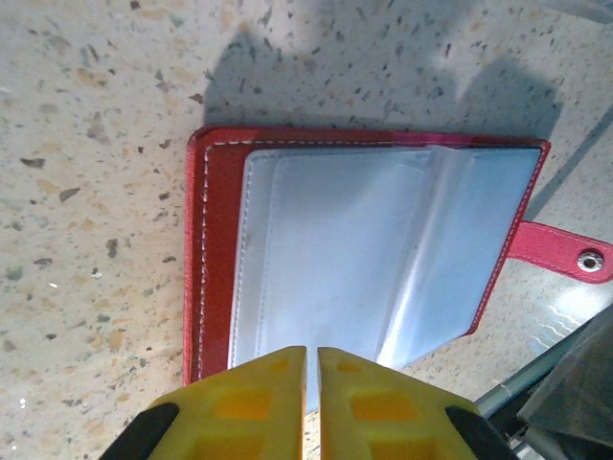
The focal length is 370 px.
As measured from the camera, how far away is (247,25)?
7.4 centimetres

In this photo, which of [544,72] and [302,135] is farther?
[544,72]

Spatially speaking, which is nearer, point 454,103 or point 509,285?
point 454,103

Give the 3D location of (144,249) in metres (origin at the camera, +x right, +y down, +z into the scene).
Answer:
(-0.036, 0.004, 0.082)

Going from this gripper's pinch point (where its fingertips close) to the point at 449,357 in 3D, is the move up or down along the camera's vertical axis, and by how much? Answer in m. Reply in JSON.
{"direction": "down", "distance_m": 0.042}

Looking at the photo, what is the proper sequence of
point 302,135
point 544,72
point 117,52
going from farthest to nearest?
point 544,72 → point 302,135 → point 117,52

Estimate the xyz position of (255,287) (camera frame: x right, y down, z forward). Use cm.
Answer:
(-1.3, 1.5, 9.4)

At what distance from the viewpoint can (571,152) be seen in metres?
0.191

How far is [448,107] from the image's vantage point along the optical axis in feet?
0.393

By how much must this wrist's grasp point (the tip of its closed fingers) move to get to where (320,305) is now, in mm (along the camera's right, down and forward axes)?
(3, -12, 19)

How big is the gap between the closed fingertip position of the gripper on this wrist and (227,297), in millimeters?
27

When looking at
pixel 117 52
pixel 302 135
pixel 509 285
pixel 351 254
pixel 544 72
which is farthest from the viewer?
pixel 509 285

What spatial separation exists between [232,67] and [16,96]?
0.037 meters

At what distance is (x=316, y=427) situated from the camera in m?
0.162

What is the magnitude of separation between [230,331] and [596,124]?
0.700 feet

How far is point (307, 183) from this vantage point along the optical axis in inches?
3.54

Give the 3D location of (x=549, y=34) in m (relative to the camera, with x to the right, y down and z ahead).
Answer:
(0.088, -0.071, 0.134)

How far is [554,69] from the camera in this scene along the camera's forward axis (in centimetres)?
14.6

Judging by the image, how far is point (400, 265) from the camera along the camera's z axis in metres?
0.129

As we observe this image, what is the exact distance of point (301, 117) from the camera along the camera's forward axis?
0.090 meters

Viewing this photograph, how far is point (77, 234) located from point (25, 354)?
0.029 m

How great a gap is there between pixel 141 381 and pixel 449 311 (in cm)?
12.9

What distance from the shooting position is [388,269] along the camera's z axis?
0.126 meters

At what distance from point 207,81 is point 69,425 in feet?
0.290

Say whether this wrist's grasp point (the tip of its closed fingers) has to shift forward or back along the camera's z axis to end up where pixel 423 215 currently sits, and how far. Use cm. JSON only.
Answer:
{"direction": "forward", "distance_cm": 3.1}

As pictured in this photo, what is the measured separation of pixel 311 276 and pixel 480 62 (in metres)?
0.087

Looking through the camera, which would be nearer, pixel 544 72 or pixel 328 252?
pixel 328 252
